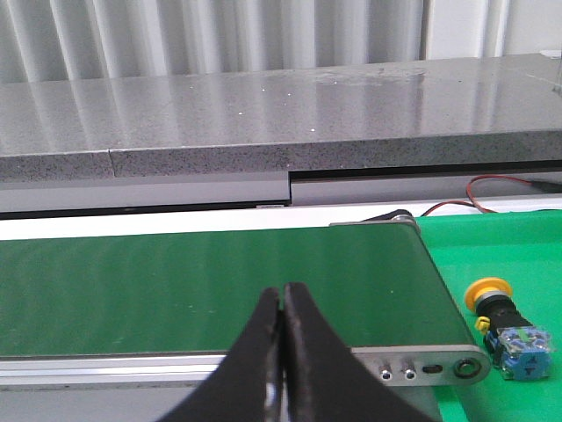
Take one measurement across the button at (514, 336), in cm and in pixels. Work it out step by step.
Real size ~ 8.1 cm
Edge pixels: (488, 278), (534, 379)
Size in pixels = sqrt((534 - 488)**2 + (379 - 278)**2) = 111 px
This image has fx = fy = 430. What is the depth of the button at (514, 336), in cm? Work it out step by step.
Distance from the camera = focal length * real size / size in pixels = 430 * 8.1 / 111 = 31.4 cm
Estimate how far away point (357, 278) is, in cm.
32.2
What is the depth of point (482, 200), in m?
0.573
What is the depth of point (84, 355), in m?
0.274
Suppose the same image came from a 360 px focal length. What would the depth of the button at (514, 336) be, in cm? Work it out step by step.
Distance from the camera = focal length * real size / size in pixels = 360 * 8.1 / 111 = 26.3 cm
